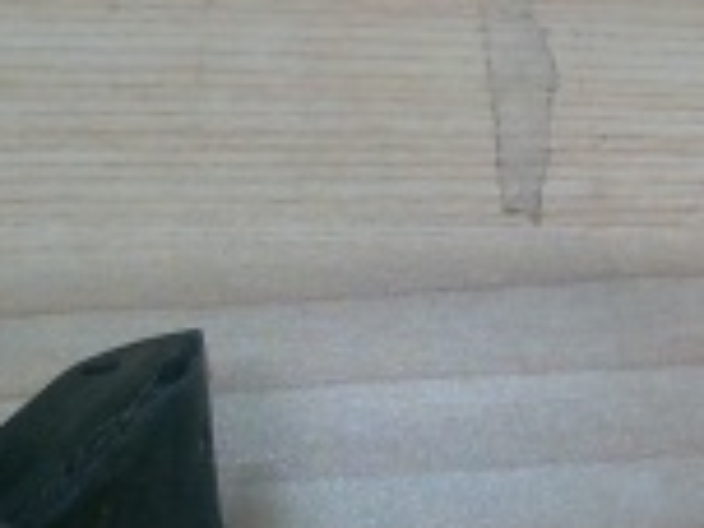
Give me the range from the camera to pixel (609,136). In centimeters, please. roughly 17.2 centimeters
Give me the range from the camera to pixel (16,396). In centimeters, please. roughly 15.7 centimeters
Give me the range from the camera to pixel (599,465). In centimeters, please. roughly 14.1 centimeters
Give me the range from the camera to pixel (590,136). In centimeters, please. roughly 17.2 centimeters
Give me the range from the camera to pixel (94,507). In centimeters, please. roughly 8.0 centimeters
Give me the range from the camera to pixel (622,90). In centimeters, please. roughly 17.7 centimeters
